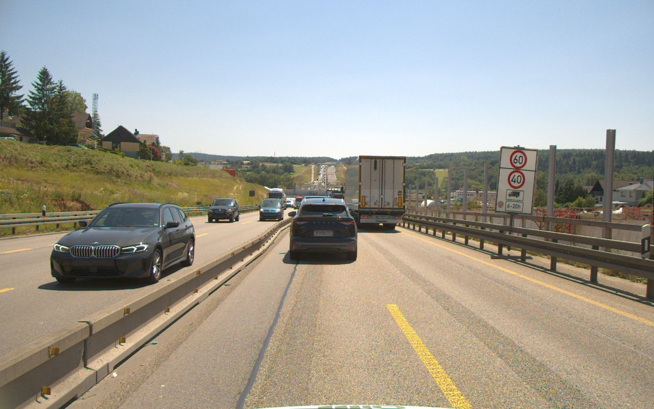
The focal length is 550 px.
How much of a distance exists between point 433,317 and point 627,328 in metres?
2.44

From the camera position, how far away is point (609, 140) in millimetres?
19847

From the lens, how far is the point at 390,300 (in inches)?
343

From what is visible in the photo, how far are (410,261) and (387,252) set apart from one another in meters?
2.64

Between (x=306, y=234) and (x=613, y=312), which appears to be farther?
(x=306, y=234)

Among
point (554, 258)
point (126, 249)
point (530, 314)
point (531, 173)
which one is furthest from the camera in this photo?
point (531, 173)

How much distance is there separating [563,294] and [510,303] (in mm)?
1514

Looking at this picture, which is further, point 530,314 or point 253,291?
point 253,291

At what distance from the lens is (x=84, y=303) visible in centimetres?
824

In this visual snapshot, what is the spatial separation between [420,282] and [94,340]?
720 centimetres

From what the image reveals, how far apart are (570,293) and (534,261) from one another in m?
5.60

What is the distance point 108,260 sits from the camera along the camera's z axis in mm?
10447

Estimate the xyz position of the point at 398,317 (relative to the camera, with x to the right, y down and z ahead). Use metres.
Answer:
(0.89, 1.49, 7.43)

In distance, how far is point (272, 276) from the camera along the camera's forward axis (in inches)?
446

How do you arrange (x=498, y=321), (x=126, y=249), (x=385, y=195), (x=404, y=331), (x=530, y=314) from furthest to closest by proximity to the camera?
(x=385, y=195), (x=126, y=249), (x=530, y=314), (x=498, y=321), (x=404, y=331)

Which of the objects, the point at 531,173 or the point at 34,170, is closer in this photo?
the point at 531,173

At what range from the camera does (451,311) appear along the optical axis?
25.9 feet

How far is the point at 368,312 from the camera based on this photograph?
7.70m

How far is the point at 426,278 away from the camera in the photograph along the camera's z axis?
11.4 metres

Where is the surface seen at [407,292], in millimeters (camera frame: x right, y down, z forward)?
(1307, 1514, 9548)

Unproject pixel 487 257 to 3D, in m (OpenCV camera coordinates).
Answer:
(4.53, 1.57, 16.07)

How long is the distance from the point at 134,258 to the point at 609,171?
1687cm

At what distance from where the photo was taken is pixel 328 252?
1387 centimetres
